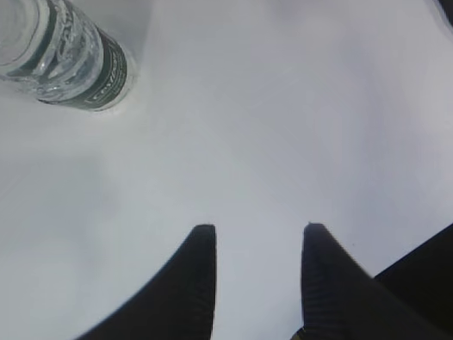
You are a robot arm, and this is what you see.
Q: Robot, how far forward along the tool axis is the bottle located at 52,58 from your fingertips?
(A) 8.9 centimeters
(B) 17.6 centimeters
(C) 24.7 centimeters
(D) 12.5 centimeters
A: (D)
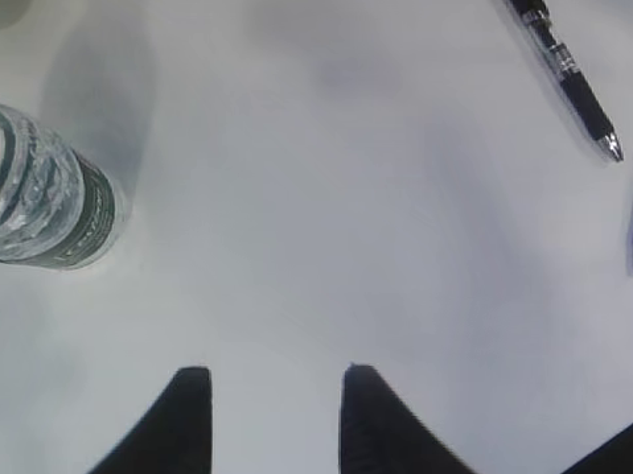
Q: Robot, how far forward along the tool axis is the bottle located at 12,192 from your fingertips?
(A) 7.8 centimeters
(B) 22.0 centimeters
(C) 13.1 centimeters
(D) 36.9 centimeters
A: (C)
